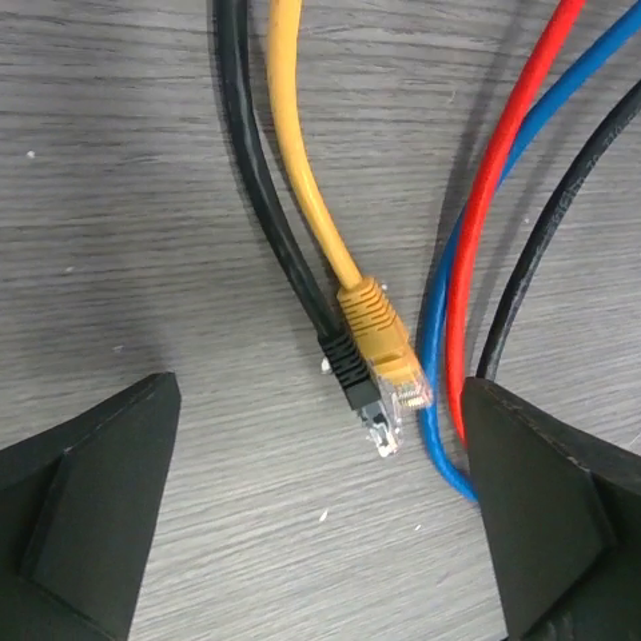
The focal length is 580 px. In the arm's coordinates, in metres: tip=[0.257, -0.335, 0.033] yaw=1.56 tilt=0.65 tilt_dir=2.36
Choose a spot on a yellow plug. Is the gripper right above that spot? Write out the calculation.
Yellow plug: at (377, 326)
Where the gripper would land: (281, 357)
Error right in the picture ≈ 0.025 m
Error up in the picture ≈ 0.010 m
Picture right, in the arm's axes = (cos(yaw), sin(yaw)) = (cos(1.56), sin(1.56)) = (0.011, 1.000)
Picture up, in the arm's axes = (-sin(yaw), cos(yaw)) = (-1.000, 0.011)
Move = error right * picture right + error up * picture up = 0.025 * (0.011, 1.000) + 0.010 * (-1.000, 0.011) = (-0.010, 0.025) m
Goal = tip + move = (0.257, -0.335) + (-0.010, 0.025) = (0.247, -0.310) m
Distance to move = sqrt((-0.010)^2 + 0.025^2) = 0.027 m
Lined up (within 0.02 m)? 0.027 >= 0.02, so no
